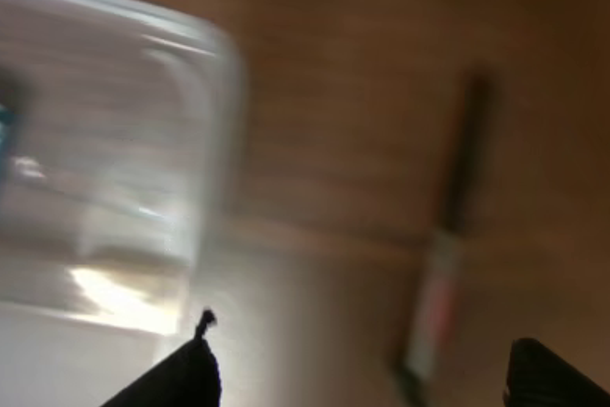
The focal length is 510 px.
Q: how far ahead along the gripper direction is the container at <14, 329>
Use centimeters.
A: 14.7 centimetres
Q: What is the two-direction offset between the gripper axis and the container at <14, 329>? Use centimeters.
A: 19.0 centimetres to the left / 11.1 centimetres down
